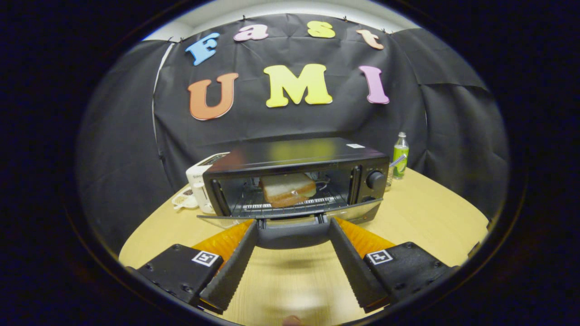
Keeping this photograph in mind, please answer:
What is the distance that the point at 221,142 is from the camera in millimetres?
674

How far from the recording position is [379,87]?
61.7 centimetres

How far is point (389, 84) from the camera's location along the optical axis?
60.3cm

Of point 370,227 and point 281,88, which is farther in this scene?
point 281,88

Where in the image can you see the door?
[290,220]

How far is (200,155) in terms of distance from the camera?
672mm

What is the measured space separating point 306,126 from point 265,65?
470 millimetres

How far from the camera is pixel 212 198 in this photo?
225 millimetres

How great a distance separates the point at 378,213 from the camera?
319 millimetres

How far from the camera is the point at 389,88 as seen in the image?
0.615 meters

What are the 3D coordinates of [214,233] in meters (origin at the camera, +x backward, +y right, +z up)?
(-0.282, -0.197, -0.195)

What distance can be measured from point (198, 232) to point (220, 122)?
60.3cm

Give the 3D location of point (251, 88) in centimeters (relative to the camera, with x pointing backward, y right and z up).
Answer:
(-62.9, -22.1, 45.1)

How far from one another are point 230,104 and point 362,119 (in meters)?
0.694

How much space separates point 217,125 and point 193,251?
0.740m

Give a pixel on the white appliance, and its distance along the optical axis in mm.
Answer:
(198, 183), 322 mm

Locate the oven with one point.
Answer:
[297, 179]

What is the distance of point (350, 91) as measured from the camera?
64.5 centimetres

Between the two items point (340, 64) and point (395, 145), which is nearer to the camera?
point (395, 145)

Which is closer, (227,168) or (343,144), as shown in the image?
(227,168)

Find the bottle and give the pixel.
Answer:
(400,156)
